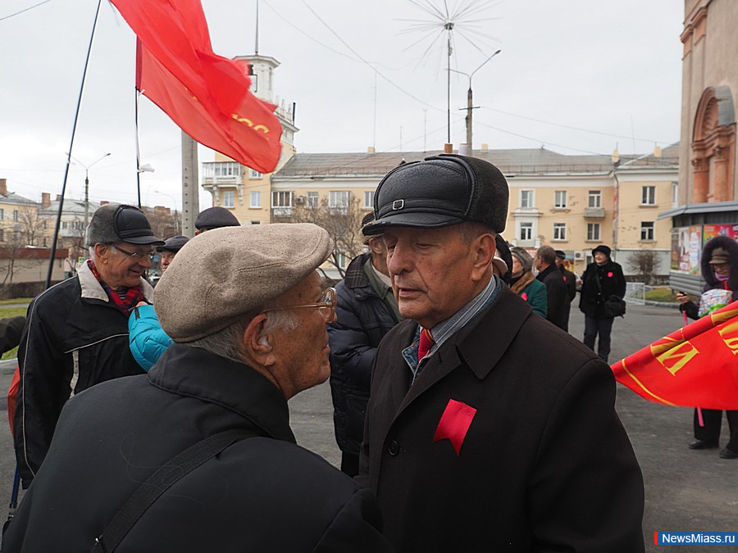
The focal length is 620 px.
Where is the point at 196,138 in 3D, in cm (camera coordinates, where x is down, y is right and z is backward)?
(-120, -150, -536)

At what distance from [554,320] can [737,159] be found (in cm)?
1019

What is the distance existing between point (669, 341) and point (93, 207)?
257 ft

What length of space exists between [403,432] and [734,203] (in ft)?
38.6

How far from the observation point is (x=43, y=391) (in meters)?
3.23

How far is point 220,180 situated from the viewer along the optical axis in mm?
53938

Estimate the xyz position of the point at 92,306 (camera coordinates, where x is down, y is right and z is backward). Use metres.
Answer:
(0.16, -1.50, -3.34)

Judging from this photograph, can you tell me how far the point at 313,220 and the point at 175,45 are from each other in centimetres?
3155

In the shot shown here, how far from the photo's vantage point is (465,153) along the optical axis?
577 cm

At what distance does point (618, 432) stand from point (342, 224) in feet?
113

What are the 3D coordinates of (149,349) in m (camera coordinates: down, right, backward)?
(0.36, -1.09, -3.06)

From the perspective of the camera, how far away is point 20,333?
4.23 metres

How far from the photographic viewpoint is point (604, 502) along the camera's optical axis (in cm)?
149

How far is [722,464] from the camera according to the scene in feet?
18.0

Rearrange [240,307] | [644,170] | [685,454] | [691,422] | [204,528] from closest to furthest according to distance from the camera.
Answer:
[204,528] → [240,307] → [685,454] → [691,422] → [644,170]

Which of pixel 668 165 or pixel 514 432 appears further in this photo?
pixel 668 165

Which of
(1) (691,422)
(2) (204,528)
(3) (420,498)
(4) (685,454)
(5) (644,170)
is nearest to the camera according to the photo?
(2) (204,528)

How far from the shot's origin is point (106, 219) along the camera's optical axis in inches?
137

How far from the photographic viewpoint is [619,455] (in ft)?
5.02

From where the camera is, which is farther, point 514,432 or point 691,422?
point 691,422

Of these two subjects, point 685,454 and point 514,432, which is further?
point 685,454

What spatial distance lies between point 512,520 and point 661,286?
40.8 metres

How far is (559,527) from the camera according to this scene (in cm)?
152
